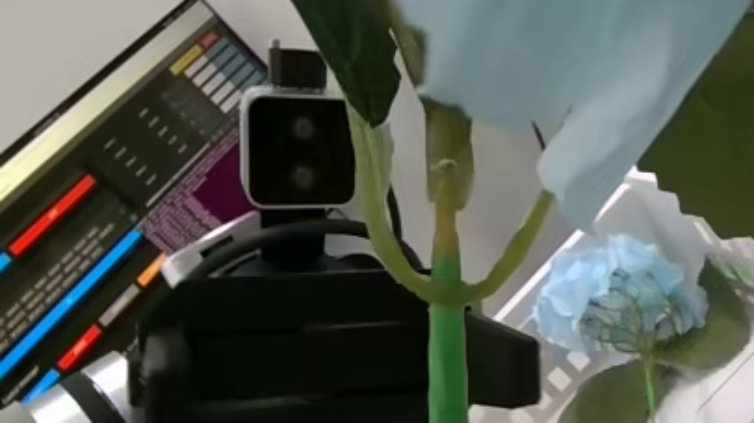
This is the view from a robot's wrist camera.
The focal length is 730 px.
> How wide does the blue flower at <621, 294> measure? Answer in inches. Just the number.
5.4
